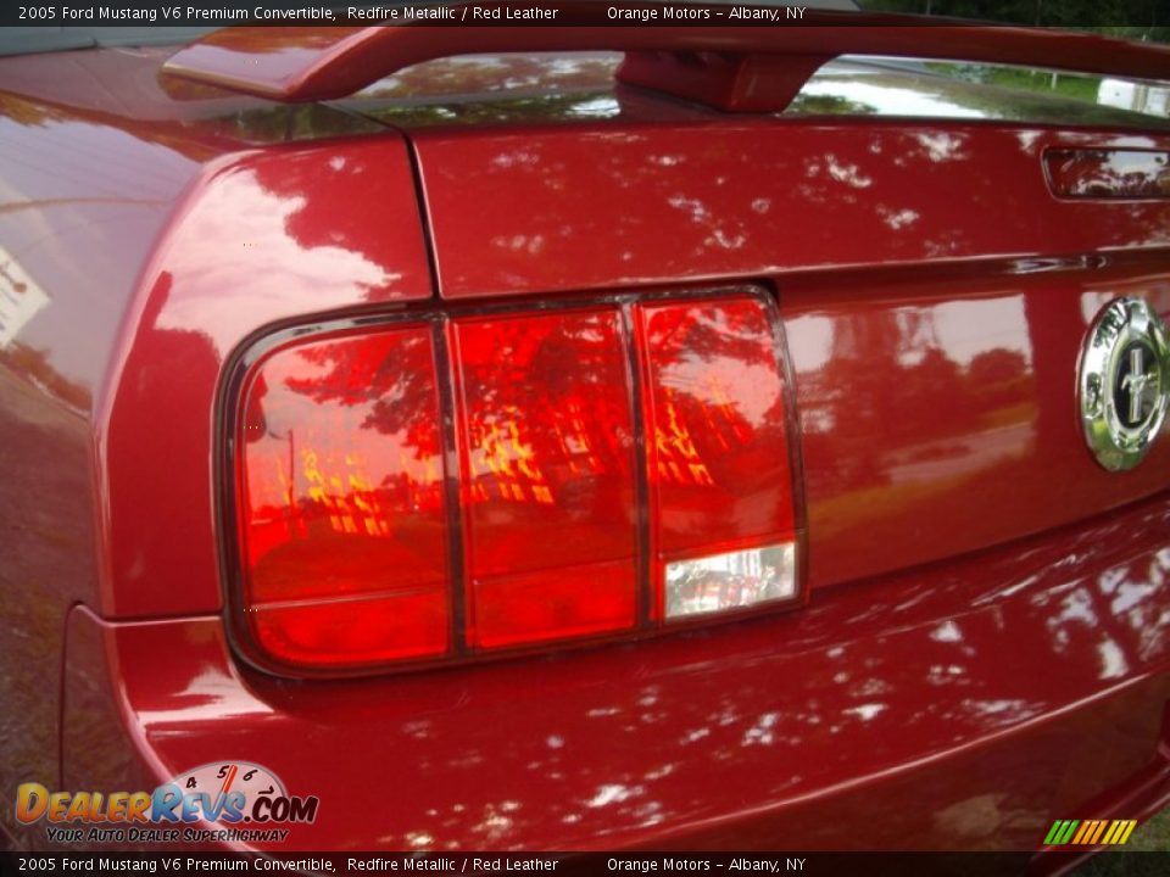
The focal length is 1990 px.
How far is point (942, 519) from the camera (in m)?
1.462
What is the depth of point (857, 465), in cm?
139.8
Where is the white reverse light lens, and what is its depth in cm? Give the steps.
Pixel: (730, 580)
Edge pixels: (666, 593), (795, 567)
Size in pixels = √((795 - 666)² + (593 - 567)²) = 132 px
Real size ≈ 9.0 cm
Depth = focal length × real size / size in pixels = 1990 × 9.0 / 132 = 135.7 cm
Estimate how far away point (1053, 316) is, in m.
1.497
